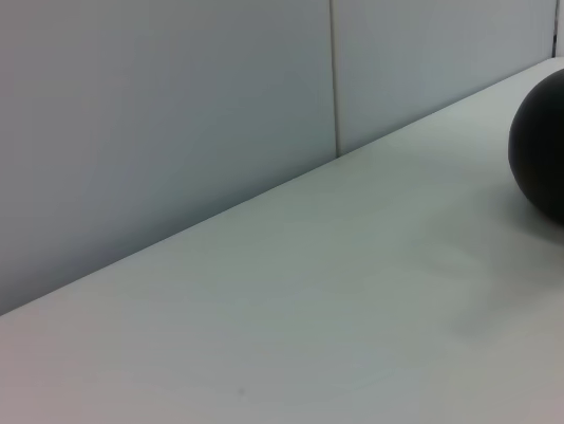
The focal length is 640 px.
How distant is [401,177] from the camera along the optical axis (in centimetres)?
49.5

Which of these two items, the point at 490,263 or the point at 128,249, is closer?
the point at 490,263

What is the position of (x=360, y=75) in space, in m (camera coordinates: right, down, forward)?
(0.066, -0.115, 0.546)

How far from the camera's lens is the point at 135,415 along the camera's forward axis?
27.7cm

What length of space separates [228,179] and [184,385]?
0.21 meters

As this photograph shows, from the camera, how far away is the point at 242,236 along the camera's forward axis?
0.43m

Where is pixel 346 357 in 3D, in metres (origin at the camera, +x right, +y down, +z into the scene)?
(0.030, 0.068, 0.298)

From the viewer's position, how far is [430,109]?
2.084 ft

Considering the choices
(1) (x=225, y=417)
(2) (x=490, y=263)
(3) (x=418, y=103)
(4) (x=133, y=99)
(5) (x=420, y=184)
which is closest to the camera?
(1) (x=225, y=417)

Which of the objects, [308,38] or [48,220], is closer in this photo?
[48,220]

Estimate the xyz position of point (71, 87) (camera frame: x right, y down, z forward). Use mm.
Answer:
(-121, -72, 372)

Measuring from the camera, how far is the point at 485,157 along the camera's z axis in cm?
51.6

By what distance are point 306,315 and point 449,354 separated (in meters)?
0.07

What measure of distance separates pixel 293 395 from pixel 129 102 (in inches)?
8.51

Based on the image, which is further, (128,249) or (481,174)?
(481,174)

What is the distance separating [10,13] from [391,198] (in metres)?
0.27

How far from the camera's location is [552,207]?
381 millimetres

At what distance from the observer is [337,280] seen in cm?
36.2

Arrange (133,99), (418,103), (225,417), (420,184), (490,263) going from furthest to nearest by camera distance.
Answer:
(418,103)
(420,184)
(133,99)
(490,263)
(225,417)

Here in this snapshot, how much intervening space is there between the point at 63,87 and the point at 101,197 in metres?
0.07

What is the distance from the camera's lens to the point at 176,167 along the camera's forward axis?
0.44 meters

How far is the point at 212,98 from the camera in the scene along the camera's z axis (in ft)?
1.46

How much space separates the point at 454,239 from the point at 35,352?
9.66 inches
